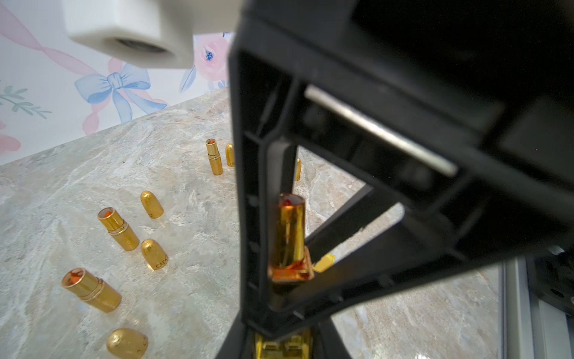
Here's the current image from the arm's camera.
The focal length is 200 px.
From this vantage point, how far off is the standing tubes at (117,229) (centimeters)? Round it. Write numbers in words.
twenty-three centimetres
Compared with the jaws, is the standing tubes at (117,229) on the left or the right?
left
